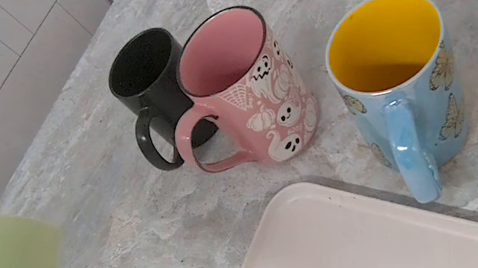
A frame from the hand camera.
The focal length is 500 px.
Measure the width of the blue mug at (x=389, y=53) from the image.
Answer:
Around 7 centimeters, I'd say.
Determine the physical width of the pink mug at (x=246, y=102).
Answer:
Just about 11 centimeters.
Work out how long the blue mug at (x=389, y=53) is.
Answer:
It measures roughly 13 centimeters.
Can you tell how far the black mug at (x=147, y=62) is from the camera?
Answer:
The depth is 53 centimeters.
